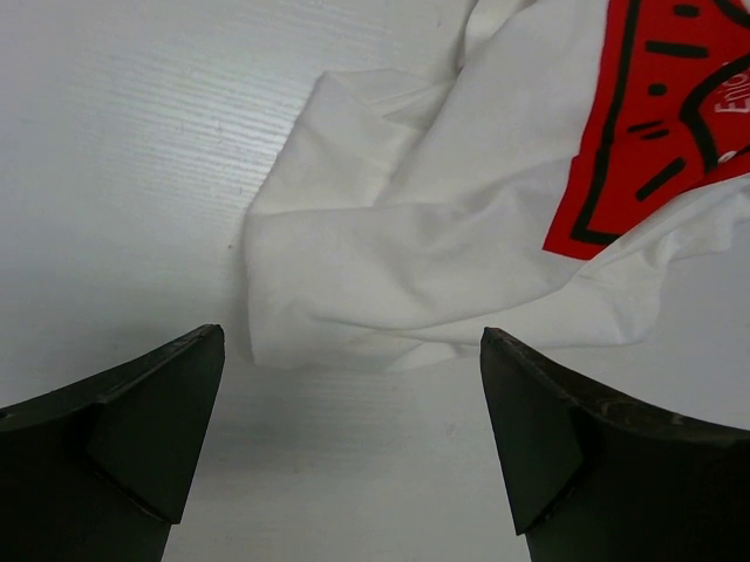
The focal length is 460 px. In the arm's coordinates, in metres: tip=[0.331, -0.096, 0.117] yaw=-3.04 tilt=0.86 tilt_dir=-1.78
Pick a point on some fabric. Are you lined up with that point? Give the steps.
Fabric: pixel (522, 198)
Where the gripper would land if lowered vertically: (306, 310)
Gap right in the picture: about 0.105 m
Gap up in the picture: about 0.054 m
Picture right, in the arm's axes = (cos(yaw), sin(yaw)) = (cos(-3.04), sin(-3.04)) = (-0.995, -0.101)
Picture up, in the arm's axes = (-sin(yaw), cos(yaw)) = (0.101, -0.995)
Move = gap right * picture right + gap up * picture up = 0.105 * (-0.995, -0.101) + 0.054 * (0.101, -0.995) = (-0.099, -0.064) m
Goal = tip + move = (0.331, -0.096) + (-0.099, -0.064) = (0.232, -0.160) m
Length of the move = sqrt((-0.099)^2 + (-0.064)^2) = 0.118 m
Lined up (within 0.02 m)? 0.118 >= 0.02, so no
